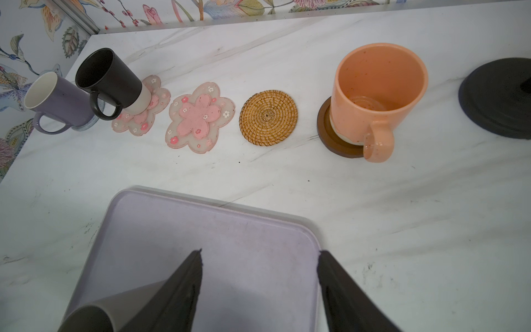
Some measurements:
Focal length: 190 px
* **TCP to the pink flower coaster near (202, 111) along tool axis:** 12.5 inches
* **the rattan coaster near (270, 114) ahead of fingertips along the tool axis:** 10.7 inches
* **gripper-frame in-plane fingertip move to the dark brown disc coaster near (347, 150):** right: 5.1 inches, down: 1.0 inches
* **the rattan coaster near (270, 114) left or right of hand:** right
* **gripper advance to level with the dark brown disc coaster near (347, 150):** 7.5 inches
